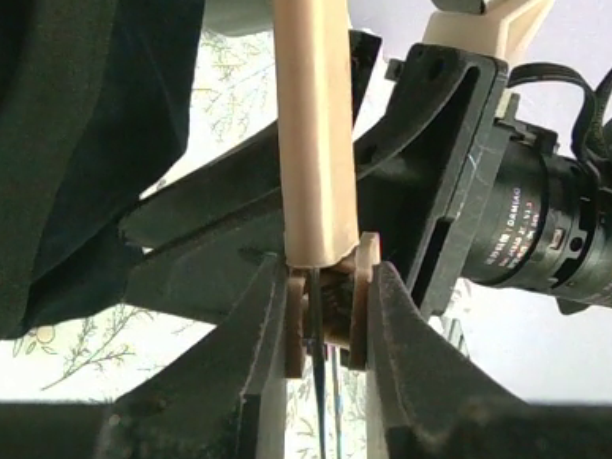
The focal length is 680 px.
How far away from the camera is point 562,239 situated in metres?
0.24

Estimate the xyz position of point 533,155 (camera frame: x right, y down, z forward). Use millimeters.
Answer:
(82, -27, 241)

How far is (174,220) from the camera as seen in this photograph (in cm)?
25.1

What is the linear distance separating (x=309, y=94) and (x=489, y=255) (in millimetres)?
130

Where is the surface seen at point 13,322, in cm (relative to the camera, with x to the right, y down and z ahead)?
(-8.7, 2.7, 20.8)

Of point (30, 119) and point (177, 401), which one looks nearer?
point (177, 401)

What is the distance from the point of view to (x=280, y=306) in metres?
0.11

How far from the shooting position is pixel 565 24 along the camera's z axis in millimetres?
684

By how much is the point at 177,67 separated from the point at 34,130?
79mm

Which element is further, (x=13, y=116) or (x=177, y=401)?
(x=13, y=116)

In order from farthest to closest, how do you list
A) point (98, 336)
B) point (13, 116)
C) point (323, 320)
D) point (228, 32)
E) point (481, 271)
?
point (228, 32) > point (98, 336) > point (481, 271) > point (13, 116) > point (323, 320)

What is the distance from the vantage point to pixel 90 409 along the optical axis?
3.6 cm

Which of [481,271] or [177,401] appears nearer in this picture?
[177,401]

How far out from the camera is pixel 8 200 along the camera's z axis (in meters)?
0.18

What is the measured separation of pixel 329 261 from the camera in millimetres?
135

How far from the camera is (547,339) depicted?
814mm

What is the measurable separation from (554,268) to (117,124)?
162mm

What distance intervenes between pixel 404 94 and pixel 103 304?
12.9cm

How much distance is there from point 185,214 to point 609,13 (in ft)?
1.93

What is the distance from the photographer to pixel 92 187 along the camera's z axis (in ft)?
0.74

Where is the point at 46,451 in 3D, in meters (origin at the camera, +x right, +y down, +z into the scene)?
(-0.013, 0.011, 0.034)

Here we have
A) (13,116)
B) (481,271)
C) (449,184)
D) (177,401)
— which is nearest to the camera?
(177,401)

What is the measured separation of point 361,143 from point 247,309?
104mm
